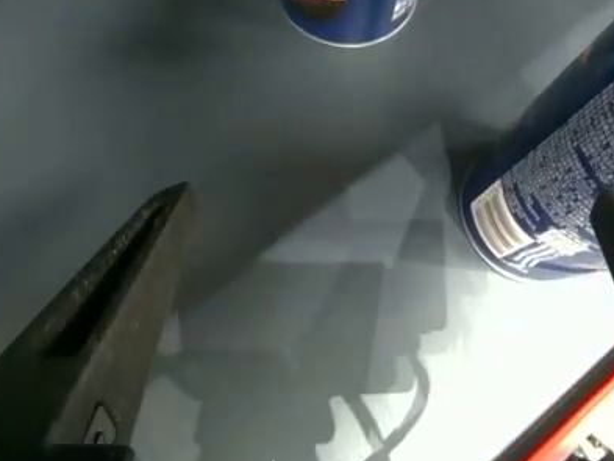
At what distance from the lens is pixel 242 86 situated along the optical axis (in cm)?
21.3

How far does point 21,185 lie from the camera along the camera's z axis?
0.665 feet

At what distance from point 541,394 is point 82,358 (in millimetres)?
177

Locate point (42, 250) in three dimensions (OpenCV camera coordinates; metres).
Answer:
(-0.097, 0.008, 0.199)

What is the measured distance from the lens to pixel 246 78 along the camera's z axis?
0.702 ft

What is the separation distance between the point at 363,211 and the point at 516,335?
7.9cm

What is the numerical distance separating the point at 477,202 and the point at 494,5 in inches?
4.31

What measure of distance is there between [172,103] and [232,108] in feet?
0.077

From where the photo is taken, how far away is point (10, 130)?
20.7 centimetres

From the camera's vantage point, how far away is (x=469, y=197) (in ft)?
0.646

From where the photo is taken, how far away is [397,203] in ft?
0.675

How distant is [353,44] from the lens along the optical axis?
22.5 centimetres

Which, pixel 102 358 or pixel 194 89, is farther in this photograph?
pixel 194 89

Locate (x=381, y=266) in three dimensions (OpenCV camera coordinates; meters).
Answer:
(0.029, 0.014, 0.201)

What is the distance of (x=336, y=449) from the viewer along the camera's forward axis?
0.188m

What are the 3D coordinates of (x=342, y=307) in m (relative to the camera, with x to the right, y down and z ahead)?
(0.014, 0.029, 0.198)

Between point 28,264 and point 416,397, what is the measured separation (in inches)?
5.99

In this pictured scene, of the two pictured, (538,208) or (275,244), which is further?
(275,244)

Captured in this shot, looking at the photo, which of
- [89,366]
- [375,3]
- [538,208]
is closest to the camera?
[89,366]

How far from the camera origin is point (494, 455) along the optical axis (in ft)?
0.624

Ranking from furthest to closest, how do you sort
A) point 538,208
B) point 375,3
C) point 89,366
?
point 375,3
point 538,208
point 89,366

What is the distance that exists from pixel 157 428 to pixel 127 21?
161 millimetres

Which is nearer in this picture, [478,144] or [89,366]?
[89,366]
